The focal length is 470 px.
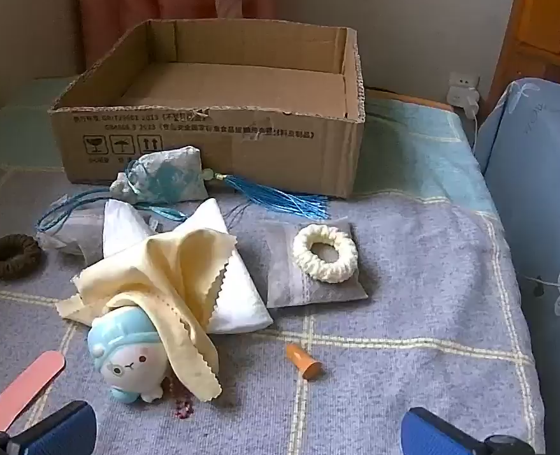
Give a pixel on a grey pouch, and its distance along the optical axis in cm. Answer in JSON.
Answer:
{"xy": [317, 295], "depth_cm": 30.4}

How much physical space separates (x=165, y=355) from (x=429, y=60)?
3.906ft

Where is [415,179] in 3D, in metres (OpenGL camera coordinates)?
(0.125, 0.047, -0.427)

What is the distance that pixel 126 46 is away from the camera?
489mm

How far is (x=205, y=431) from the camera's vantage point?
0.24 meters

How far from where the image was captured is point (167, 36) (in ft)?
1.79

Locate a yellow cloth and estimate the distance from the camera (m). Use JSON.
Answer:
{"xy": [164, 282], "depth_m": 0.238}

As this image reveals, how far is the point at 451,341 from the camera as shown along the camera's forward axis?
289 mm

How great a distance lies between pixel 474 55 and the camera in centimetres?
117.0

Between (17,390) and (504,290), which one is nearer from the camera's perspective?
(17,390)

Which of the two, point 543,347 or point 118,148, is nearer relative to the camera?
point 118,148

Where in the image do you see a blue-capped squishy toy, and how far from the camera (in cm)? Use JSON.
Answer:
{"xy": [129, 365], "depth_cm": 23.2}

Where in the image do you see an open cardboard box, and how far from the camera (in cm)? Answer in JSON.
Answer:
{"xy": [215, 142], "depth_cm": 36.4}

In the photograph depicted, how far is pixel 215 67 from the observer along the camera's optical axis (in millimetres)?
561

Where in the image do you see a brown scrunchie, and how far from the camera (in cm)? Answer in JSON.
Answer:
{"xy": [13, 257], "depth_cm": 33.1}

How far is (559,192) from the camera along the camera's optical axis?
76.4cm

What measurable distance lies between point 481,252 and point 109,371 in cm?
28.6

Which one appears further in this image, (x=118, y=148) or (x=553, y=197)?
(x=553, y=197)

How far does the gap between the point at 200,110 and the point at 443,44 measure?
3.424 feet

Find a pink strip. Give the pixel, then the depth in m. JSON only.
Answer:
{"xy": [27, 390], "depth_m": 0.249}

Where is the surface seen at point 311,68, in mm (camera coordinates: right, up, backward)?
(41, 197, -563)

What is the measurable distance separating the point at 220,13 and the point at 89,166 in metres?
0.53

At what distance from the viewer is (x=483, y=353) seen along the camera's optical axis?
288 millimetres
